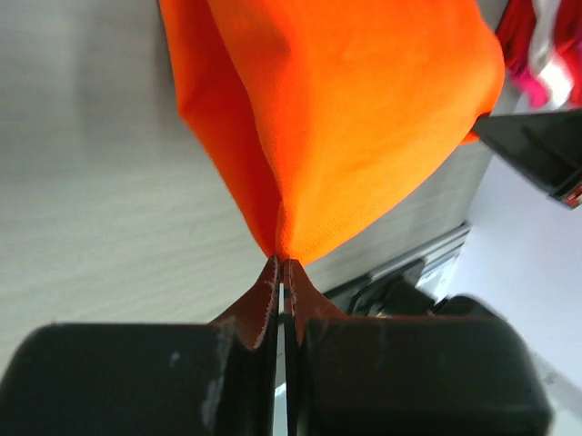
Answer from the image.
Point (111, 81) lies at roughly 16 centimeters from the camera.
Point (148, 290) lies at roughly 23 centimeters from the camera.
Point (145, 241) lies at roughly 21 centimeters from the camera.
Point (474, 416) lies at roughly 3 centimeters from the camera.
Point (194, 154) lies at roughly 21 centimeters from the camera.
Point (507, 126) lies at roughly 28 centimeters from the camera.
